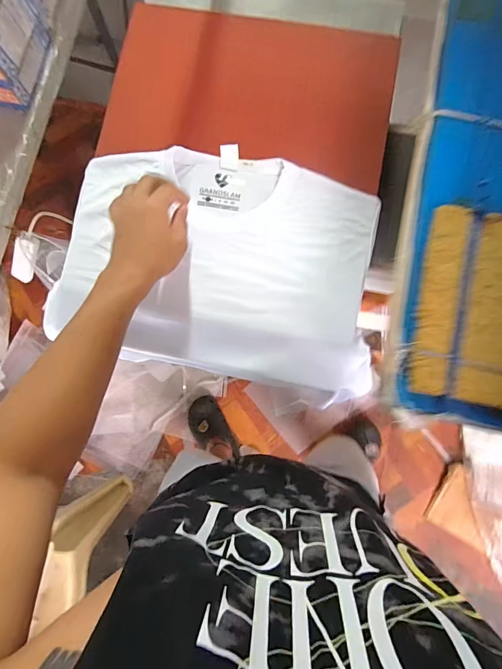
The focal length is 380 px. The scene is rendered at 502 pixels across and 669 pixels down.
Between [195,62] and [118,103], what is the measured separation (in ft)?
0.429

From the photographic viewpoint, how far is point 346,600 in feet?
0.787

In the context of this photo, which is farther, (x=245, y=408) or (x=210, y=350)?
(x=245, y=408)

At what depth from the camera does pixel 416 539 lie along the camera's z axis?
4.395 feet

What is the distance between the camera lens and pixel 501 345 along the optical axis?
0.363 m

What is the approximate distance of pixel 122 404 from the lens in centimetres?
137.2

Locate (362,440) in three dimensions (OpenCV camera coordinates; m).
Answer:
(0.370, 0.352, 1.300)

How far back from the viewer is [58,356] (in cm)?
33.5

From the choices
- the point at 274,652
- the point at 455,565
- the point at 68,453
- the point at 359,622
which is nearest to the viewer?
the point at 274,652

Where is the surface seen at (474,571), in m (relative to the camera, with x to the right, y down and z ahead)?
(0.727, 0.773, 1.307)

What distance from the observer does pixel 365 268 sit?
51.4 cm

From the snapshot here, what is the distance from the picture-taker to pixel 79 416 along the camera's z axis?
34.4 cm

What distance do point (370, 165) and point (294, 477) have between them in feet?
1.374

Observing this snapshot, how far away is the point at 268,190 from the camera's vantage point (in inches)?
20.27

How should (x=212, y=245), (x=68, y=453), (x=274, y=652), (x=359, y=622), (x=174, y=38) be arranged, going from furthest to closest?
1. (x=174, y=38)
2. (x=212, y=245)
3. (x=68, y=453)
4. (x=359, y=622)
5. (x=274, y=652)

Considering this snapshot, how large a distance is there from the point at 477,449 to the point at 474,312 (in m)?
1.210

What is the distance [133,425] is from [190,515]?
44.59 inches

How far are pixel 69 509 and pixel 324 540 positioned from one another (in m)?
0.942

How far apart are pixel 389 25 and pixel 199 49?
295 millimetres

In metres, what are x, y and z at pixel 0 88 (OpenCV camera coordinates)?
(-0.454, -0.445, 0.653)

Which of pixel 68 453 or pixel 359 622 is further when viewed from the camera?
pixel 68 453

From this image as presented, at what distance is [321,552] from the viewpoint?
0.290 metres

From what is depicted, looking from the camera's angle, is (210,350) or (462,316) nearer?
(462,316)
